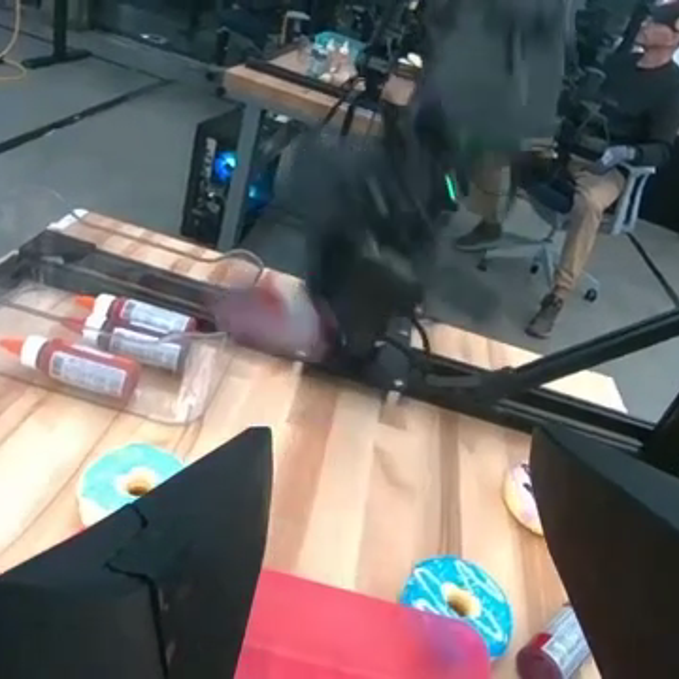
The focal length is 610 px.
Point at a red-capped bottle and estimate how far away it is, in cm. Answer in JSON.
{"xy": [97, 370], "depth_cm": 51.9}
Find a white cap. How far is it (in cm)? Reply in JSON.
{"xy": [34, 342], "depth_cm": 51.9}
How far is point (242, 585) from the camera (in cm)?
8.5
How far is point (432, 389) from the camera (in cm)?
66.7
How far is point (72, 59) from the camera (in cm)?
444.2
